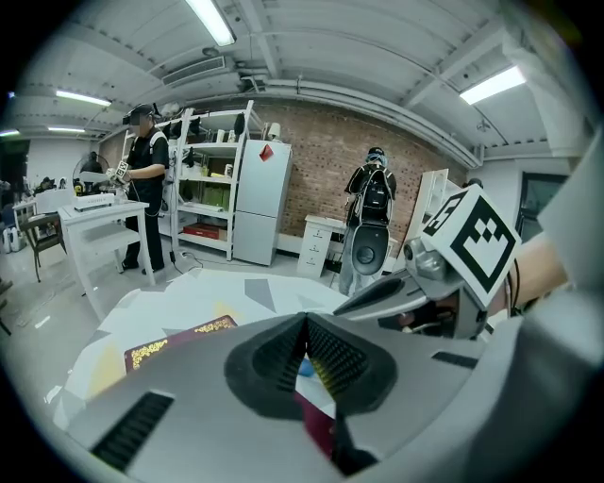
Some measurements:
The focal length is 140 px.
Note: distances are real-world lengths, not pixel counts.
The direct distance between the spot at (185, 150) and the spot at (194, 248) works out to 143 centimeters.
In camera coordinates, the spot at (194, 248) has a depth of 183 centimeters.
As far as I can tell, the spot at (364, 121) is 169 centimeters from the camera.
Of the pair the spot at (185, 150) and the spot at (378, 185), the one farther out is the spot at (185, 150).
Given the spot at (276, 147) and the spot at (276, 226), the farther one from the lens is the spot at (276, 226).
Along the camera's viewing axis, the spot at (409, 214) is 205 centimeters out.
